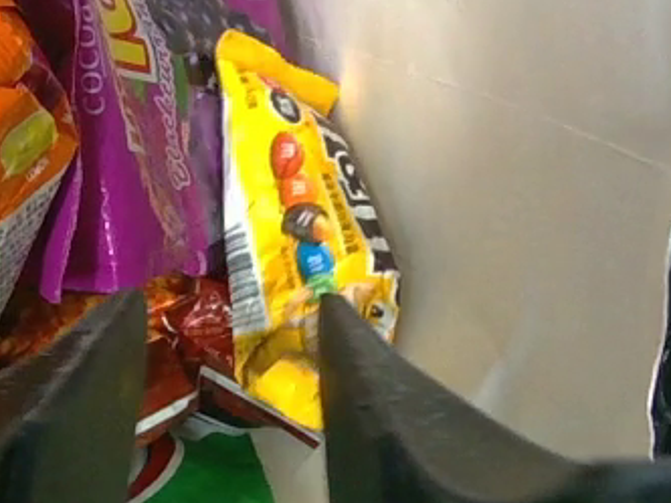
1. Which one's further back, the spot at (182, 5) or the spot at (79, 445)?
spot at (182, 5)
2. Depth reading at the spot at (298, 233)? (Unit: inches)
8.7
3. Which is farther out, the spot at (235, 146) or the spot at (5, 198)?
spot at (235, 146)
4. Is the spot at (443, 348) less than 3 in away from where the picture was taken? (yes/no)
no
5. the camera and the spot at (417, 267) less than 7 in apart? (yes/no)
no
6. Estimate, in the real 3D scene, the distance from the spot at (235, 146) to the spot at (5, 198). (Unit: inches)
3.3
